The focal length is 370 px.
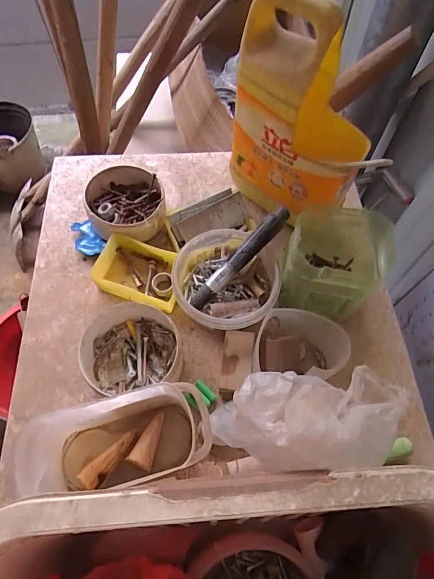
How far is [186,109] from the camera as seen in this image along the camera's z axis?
89.5 centimetres

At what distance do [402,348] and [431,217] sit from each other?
31.2 centimetres

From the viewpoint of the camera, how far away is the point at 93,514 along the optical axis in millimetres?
191

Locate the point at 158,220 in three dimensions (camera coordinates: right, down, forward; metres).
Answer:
(-0.070, -0.082, 0.438)

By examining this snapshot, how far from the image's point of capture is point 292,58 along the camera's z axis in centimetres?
30.9

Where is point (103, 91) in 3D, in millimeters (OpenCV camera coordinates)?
(-308, -538, 993)

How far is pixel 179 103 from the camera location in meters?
0.916

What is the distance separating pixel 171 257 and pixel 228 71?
869 mm

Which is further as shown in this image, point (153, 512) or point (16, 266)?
point (16, 266)

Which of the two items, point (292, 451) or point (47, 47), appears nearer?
point (292, 451)

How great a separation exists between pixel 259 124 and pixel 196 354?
0.802ft

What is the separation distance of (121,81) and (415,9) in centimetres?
86.0

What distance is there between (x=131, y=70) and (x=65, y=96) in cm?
86.6

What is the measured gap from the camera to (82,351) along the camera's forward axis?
0.356 m

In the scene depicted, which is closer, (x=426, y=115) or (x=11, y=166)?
(x=426, y=115)

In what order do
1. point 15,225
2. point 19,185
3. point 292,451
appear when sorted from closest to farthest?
1. point 292,451
2. point 15,225
3. point 19,185

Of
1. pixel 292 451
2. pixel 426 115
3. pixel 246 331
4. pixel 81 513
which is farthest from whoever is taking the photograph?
pixel 426 115

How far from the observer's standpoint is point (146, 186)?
0.468 metres

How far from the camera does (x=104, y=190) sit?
0.452 metres

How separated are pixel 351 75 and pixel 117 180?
0.308m

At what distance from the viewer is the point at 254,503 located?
0.637ft

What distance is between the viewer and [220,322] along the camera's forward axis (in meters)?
0.351

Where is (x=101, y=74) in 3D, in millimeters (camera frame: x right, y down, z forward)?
(-301, -559, 950)
